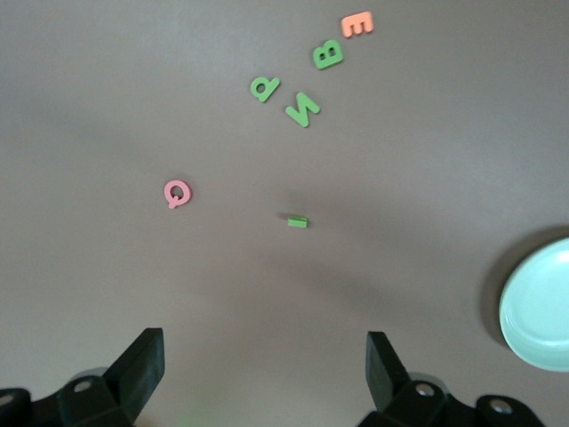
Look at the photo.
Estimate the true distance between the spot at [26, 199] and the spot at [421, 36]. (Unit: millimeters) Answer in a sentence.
Measured in 3D, the distance from the spot at [26, 199] to the spot at [421, 36] is 534 mm.

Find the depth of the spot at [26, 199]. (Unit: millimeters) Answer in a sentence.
From the viewpoint of this photo, the spot at [26, 199] is 450 mm away.

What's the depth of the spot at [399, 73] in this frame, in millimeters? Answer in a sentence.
Relative to the camera, the spot at [399, 73] sits at a depth of 403 mm.

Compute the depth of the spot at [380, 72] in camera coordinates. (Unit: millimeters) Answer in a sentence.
The range from the camera to the spot at [380, 72] is 403 mm.

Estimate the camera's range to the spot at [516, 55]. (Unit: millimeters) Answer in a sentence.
The spot at [516, 55] has a depth from the camera of 395 mm.

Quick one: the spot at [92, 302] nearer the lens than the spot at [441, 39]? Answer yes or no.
no

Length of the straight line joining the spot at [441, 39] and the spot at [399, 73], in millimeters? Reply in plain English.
Straight-line distance, the spot at [441, 39] to the spot at [399, 73]: 58 mm.

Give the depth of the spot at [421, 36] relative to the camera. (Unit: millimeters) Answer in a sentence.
The distance between the lens and the spot at [421, 36] is 393 mm.

